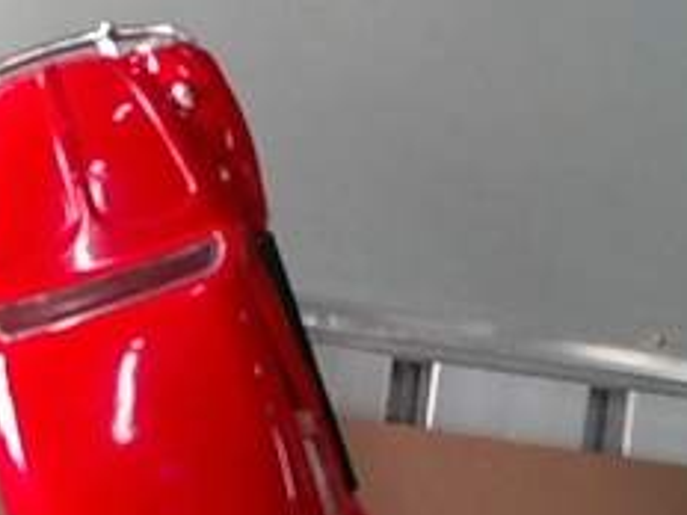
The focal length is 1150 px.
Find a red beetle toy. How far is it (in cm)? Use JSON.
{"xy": [81, 184], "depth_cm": 13.9}
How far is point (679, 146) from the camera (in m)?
1.036
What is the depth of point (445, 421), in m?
0.223
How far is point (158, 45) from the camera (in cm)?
15.0
